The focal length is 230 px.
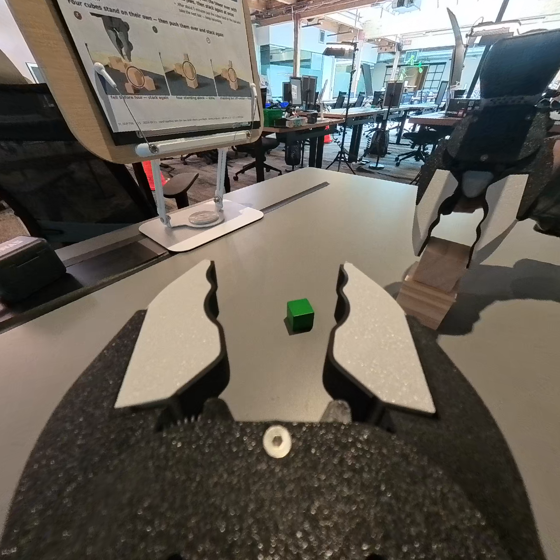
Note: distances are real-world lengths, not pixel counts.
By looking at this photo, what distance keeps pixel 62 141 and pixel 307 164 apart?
12.577 ft

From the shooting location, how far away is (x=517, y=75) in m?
0.167

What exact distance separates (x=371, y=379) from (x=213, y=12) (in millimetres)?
541

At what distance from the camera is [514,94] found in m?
0.192

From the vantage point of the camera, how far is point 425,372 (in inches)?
2.70

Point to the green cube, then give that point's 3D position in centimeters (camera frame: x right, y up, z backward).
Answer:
(300, 314), at (2.2, -3.8, -25.9)

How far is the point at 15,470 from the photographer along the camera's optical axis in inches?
6.71

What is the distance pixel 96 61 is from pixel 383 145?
5036 millimetres

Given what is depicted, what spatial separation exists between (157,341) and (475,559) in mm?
84

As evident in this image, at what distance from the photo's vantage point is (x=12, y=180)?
2.260 feet

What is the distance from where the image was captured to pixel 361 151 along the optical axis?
184.53 inches

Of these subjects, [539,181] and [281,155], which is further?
[281,155]

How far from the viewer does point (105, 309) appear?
299mm

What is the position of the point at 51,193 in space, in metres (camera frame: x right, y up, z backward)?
(-0.705, 0.266, -0.724)

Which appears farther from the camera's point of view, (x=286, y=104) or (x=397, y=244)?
(x=286, y=104)

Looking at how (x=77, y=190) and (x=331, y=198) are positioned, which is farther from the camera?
(x=77, y=190)

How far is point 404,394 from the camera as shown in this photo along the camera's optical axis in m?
0.063

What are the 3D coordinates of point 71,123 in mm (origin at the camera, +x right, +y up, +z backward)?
(-243, 183, -275)

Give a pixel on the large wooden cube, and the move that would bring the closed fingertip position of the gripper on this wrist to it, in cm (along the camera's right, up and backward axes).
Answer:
(425, 298), offset (16.3, -3.0, -11.8)
